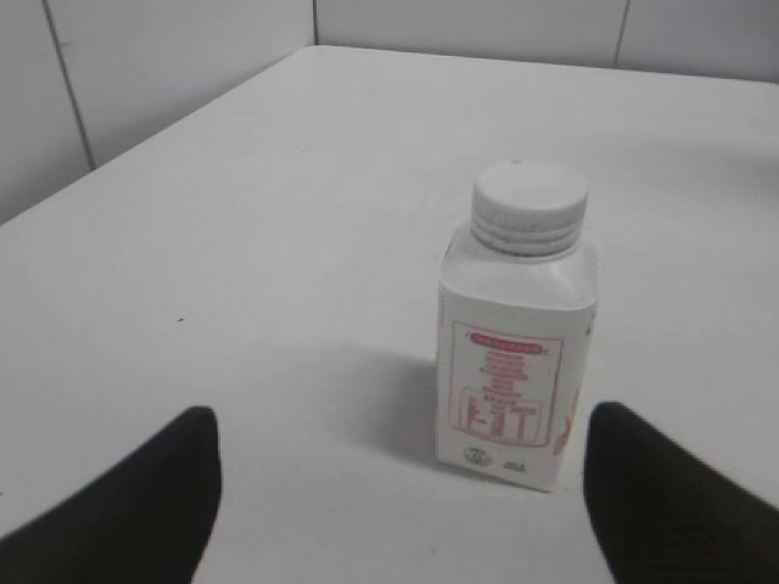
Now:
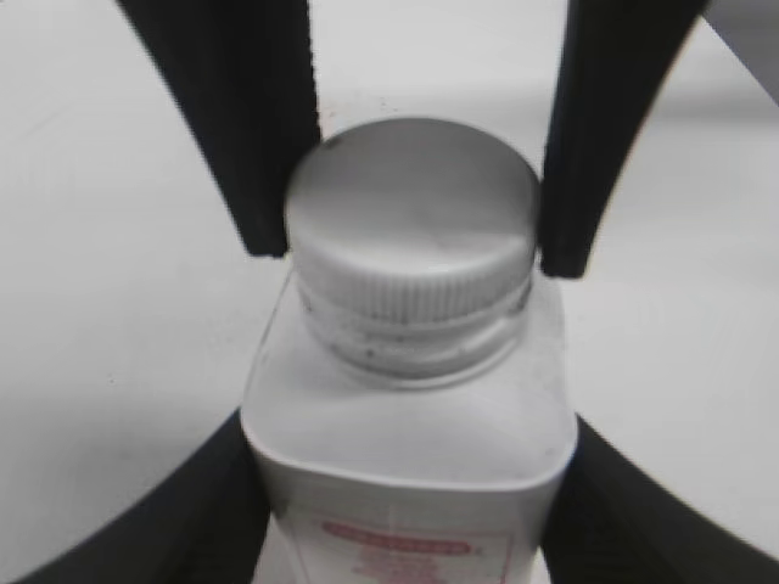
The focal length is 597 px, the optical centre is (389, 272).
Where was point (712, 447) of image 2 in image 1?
[695, 409]
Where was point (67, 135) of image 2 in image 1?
[300, 171]
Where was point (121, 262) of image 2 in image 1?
[330, 247]
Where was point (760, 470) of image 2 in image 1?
[724, 427]
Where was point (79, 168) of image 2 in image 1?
[307, 191]
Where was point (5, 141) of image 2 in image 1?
[263, 169]
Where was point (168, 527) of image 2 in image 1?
on the gripper
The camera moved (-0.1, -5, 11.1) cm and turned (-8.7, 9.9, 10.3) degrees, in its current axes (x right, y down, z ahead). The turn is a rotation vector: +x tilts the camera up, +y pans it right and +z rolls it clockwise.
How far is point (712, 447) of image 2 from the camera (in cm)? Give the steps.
In image 1: (695, 409)
Lens distortion: small
With the camera's turn undone = (695, 409) rotated by (8.7, -9.9, -10.3) degrees = (581, 267)
Disparity in y = 267 − 447 = -180 px
Pixels from centre = 267 − 272 = -5 px
Depth = (focal length × move down − pixels from centre × move ahead) ÷ disparity = (597 × (-5) − (-5) × 11.1) ÷ (-180) = (-2985 − (-55.5)) ÷ (-180) = -2929.5 ÷ (-180) = 16.3 cm
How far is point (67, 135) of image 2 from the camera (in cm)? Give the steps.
In image 1: (300, 171)
Lens distortion: small
With the camera's turn undone = (300, 171) rotated by (8.7, -9.9, -10.3) degrees = (158, 97)
Disparity in x = 158 − 67 = 91 px
Pixels from centre = 158 − 389 = -231 px
Depth = (focal length × move right − pixels from centre × move ahead) ÷ disparity = (597 × (-0.1) − (-231) × 11.1) ÷ 91 = (-59.7 − (-2564.1)) ÷ 91 = 2504.4 ÷ 91 = 27.5 cm
